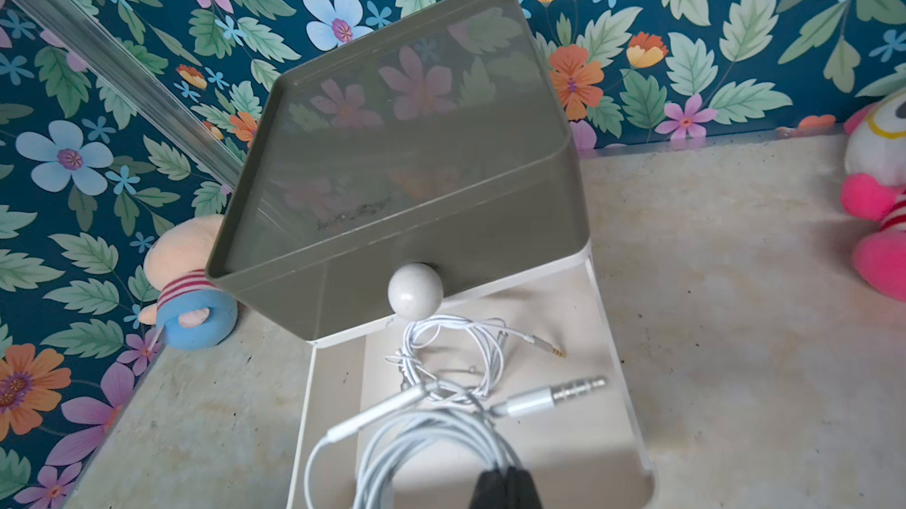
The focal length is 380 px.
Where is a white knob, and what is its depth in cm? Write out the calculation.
Pixel: (414, 291)
Edge pixels: (388, 291), (443, 291)
Size in pixels = 443 - 388 = 55 px
Real size ≈ 2.7 cm
Distance = focal length × real size / size in pixels = 380 × 2.7 / 55 = 18.7 cm
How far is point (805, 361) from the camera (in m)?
0.288
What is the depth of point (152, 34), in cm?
49.1
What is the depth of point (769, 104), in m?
0.403
